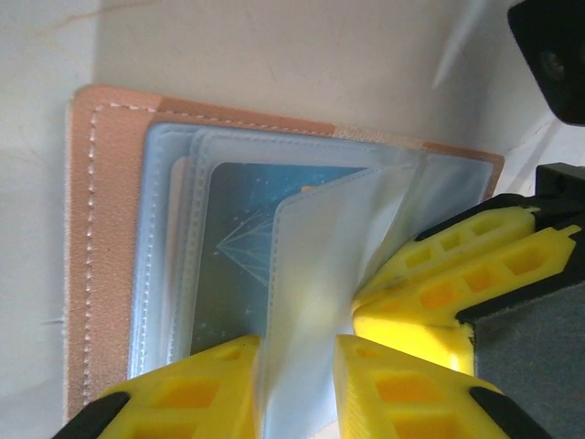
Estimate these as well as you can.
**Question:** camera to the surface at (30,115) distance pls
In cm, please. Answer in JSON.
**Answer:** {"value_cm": 5.9}

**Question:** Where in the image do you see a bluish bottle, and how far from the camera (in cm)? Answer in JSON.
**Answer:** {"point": null, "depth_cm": null}

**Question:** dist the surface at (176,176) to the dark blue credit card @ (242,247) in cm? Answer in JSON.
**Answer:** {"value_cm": 2.3}

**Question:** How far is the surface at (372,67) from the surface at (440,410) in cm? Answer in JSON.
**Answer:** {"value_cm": 8.2}

